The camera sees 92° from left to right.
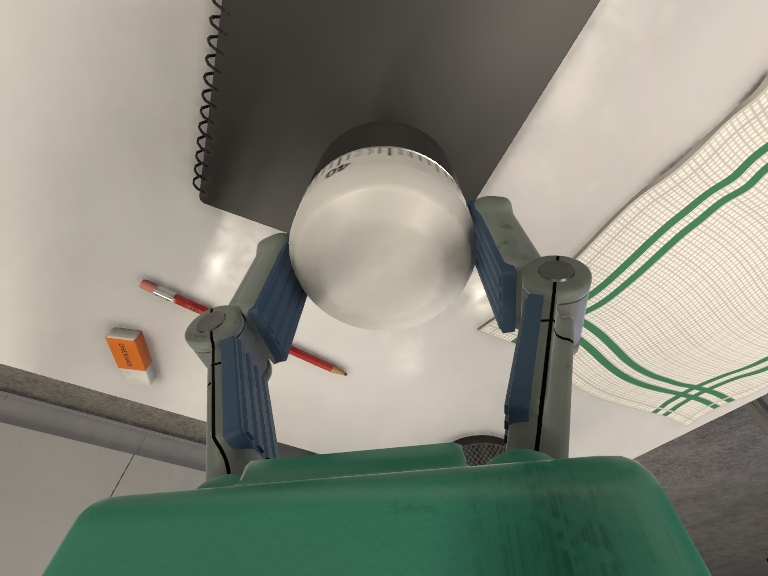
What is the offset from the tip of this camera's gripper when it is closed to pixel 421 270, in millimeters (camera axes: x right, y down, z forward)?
(11, 5, -13)

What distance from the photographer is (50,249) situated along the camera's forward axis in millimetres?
255

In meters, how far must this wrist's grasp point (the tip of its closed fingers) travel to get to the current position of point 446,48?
0.11

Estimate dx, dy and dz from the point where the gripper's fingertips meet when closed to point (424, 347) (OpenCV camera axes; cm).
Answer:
(3.4, 6.0, 18.4)

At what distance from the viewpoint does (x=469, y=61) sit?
172 millimetres

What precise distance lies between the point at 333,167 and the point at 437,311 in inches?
2.30

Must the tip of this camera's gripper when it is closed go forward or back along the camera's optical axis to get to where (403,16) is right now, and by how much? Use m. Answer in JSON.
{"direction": "forward", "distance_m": 0.035}

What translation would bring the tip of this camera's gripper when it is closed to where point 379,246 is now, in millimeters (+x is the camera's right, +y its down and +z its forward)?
(-1, -2, -18)

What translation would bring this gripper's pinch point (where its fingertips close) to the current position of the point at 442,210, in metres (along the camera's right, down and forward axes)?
(0.017, -0.012, -0.022)

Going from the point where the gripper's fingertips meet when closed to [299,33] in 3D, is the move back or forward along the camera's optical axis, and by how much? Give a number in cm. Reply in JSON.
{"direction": "forward", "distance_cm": 3.9}

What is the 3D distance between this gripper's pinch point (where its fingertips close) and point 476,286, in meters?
0.16

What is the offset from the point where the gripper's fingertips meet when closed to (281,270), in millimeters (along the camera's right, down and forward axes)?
(-32, 5, -10)

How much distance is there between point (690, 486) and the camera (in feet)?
6.97

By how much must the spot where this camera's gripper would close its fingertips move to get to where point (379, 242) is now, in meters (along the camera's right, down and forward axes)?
(-0.001, -0.003, -0.019)

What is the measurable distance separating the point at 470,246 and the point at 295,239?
0.176 feet

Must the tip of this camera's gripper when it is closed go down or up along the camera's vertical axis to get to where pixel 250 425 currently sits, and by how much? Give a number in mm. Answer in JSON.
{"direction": "down", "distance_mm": 38}

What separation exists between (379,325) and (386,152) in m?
0.06

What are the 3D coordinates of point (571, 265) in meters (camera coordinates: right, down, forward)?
(0.044, -0.005, 0.086)

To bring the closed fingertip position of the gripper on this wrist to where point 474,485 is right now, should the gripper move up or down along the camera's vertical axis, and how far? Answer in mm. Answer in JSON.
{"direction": "down", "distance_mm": 32}

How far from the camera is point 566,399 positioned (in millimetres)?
69
